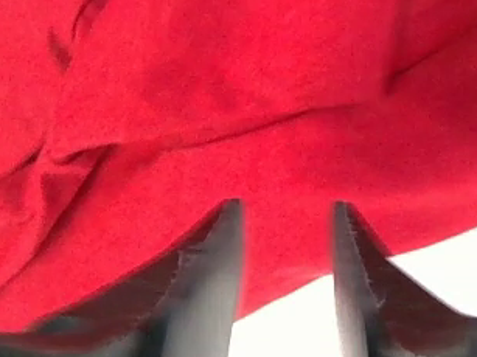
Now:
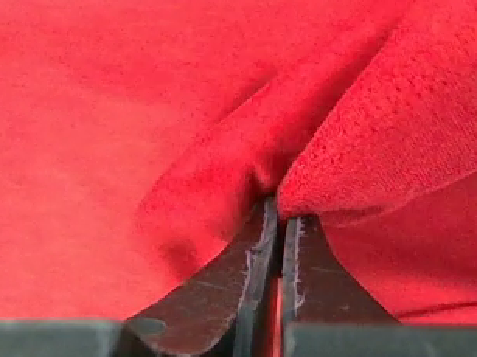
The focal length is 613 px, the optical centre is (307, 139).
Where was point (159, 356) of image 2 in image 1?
on the gripper
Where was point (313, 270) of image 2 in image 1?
on the gripper
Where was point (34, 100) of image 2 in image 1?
out of view
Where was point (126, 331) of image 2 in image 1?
on the gripper
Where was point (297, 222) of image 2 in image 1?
on the gripper
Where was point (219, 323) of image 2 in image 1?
on the gripper
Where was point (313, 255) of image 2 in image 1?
on the gripper
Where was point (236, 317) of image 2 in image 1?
on the gripper
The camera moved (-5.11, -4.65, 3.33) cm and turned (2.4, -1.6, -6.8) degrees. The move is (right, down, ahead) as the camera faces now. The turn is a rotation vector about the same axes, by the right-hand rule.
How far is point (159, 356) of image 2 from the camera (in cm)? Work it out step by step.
Same point in image 1: it moves with the camera, so can't triangulate
Depth by eye ≈ 4.2 cm
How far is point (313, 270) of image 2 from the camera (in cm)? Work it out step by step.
Same point in image 1: it moves with the camera, so can't triangulate
Depth by eye ≈ 9.8 cm
